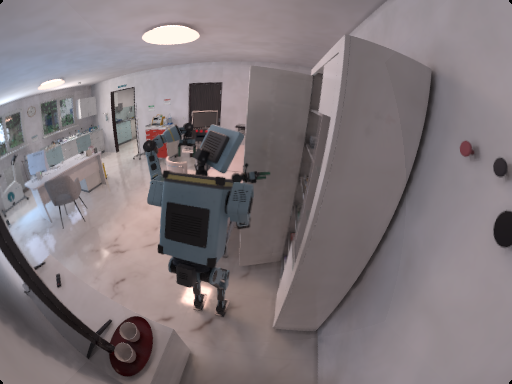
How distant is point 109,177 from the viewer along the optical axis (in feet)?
11.870

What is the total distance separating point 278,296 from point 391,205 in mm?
1249

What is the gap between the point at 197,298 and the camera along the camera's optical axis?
1.447 metres

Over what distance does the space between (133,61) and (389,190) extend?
14.710 feet

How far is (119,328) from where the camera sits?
736mm

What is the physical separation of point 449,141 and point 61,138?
749.7 centimetres

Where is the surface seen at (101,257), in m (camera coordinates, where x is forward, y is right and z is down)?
(1.735, -1.922, 0.815)

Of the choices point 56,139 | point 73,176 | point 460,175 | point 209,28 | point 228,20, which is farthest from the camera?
point 56,139

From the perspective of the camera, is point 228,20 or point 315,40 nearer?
point 228,20

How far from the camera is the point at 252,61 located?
11.882 feet

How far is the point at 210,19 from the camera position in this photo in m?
1.329

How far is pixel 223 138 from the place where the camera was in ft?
3.081

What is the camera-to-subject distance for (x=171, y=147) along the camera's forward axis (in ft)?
14.784

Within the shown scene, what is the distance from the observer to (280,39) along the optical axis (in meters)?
1.927

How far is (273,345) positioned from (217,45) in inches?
150.21

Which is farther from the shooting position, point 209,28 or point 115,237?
point 115,237

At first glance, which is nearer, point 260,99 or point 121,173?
point 260,99

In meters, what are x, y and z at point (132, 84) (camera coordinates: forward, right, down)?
(4.131, -3.591, -3.126)

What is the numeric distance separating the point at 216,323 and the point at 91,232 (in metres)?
2.263

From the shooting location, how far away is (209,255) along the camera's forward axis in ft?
2.940

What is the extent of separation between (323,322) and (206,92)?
4892 mm

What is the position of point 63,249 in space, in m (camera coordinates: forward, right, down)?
(1.618, -2.706, 0.808)

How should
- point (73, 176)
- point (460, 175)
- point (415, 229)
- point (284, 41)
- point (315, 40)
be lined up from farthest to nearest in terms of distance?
point (73, 176), point (284, 41), point (315, 40), point (415, 229), point (460, 175)
